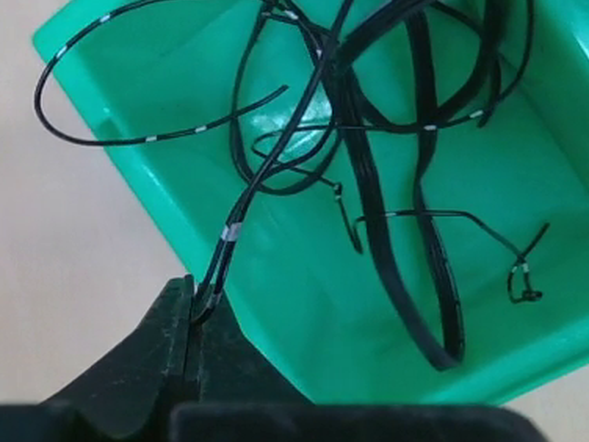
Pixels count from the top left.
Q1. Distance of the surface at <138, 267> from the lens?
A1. 257 mm

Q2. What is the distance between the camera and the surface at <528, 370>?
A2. 199 mm

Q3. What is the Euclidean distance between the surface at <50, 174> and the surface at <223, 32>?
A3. 97 mm

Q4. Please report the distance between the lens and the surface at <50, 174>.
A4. 254 mm

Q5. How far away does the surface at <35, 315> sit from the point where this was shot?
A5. 270 mm

